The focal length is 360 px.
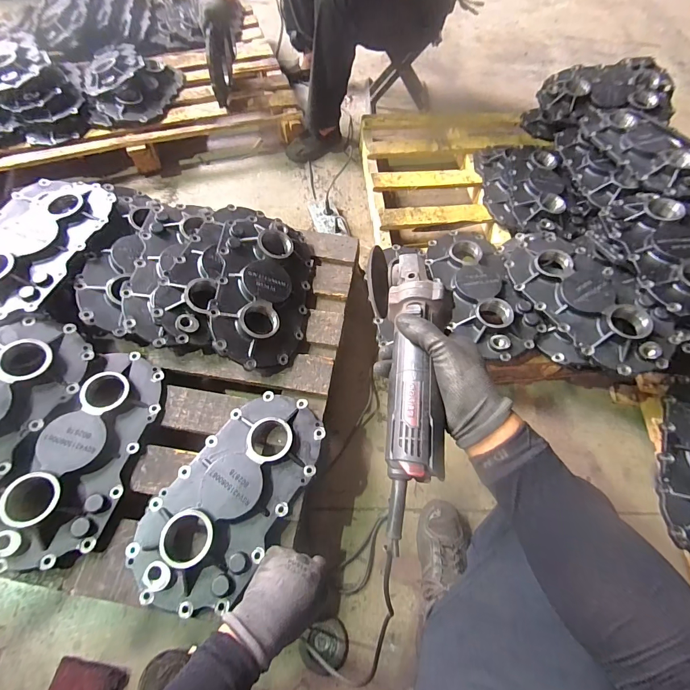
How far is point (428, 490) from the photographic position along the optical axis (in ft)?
2.715

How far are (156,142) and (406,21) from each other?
0.945m

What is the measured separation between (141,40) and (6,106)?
604 millimetres

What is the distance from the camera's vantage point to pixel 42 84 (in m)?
1.128

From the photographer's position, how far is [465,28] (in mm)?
1951

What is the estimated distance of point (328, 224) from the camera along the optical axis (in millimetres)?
1179

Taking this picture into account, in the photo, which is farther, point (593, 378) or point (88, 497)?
point (593, 378)

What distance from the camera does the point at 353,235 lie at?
1.220 metres

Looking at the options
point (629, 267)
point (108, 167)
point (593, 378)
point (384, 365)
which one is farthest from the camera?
point (108, 167)

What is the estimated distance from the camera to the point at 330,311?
0.888 metres

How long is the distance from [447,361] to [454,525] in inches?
20.77

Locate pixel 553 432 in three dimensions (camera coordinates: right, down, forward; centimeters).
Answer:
(52.0, 21.7, 89.3)

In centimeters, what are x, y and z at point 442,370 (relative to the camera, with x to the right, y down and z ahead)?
(9.6, 2.6, 35.5)

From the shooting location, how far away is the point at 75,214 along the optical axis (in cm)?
85.1

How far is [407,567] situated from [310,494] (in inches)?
9.82

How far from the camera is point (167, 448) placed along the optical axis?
2.377 feet

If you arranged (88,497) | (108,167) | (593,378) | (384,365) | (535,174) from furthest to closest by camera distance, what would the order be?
(108,167) → (535,174) → (593,378) → (88,497) → (384,365)

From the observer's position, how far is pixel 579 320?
81.6 centimetres

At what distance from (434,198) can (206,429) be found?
1079mm

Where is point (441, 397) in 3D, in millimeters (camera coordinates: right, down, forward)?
(98, 54, 366)

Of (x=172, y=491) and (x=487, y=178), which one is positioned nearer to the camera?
(x=172, y=491)

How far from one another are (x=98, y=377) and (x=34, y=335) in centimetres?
15.4

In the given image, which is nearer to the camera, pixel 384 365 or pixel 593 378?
pixel 384 365
